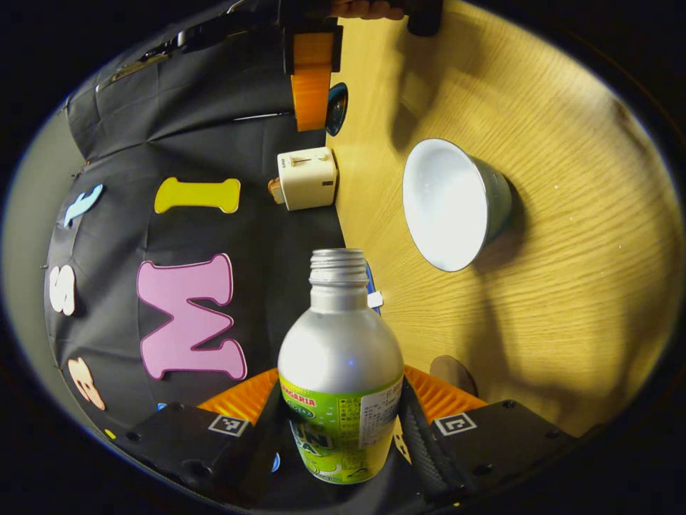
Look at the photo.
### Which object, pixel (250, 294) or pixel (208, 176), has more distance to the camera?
pixel (208, 176)

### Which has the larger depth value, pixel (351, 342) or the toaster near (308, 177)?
toaster near (308, 177)

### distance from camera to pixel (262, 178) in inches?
25.1

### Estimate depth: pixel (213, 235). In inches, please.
21.1

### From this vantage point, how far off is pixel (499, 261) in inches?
5.5

